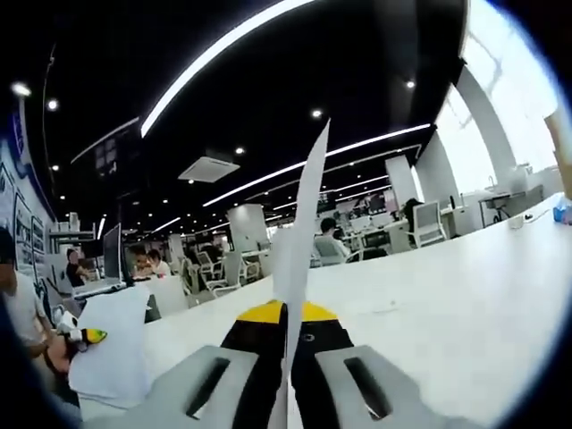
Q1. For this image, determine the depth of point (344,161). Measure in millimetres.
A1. 5028 mm

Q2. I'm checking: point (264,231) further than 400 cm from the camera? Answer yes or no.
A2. Yes

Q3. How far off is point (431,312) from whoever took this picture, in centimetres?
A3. 25.7 cm

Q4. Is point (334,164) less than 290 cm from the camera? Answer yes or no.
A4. No

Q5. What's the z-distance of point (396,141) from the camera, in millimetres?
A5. 4283 mm

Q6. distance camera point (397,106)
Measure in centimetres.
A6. 271.1 cm

